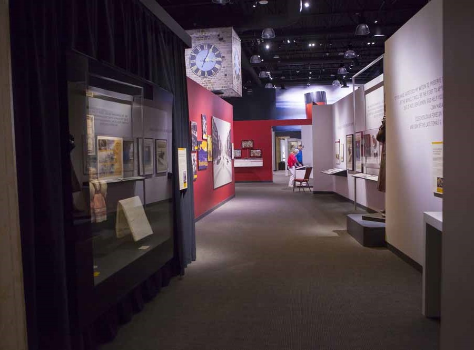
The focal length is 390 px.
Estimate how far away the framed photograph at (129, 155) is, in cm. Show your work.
Opposite edges: (129, 140), (129, 174)
Real span ≈ 29.2 cm
Span in the image = 174 - 140 = 34 px
Distance from the camera = focal length · real span / span in the image = 390 · 29.2 / 34 = 334.9 cm
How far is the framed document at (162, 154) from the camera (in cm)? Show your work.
Opposite edges: (161, 139), (162, 173)
Real span ≈ 33.5 cm
Span in the image = √((162 - 161)² + (173 - 139)²) = 34 px
Distance from the camera = focal length · real span / span in the image = 390 · 33.5 / 34 = 384.3 cm
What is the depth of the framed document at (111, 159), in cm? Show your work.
Opposite edges: (110, 136), (110, 178)
Real span ≈ 32.5 cm
Span in the image = 178 - 136 = 42 px
Distance from the camera = focal length · real span / span in the image = 390 · 32.5 / 42 = 301.8 cm
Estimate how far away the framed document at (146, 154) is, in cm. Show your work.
Opposite edges: (146, 137), (146, 176)
Real span ≈ 35.4 cm
Span in the image = 176 - 137 = 39 px
Distance from the camera = focal length · real span / span in the image = 390 · 35.4 / 39 = 354.0 cm
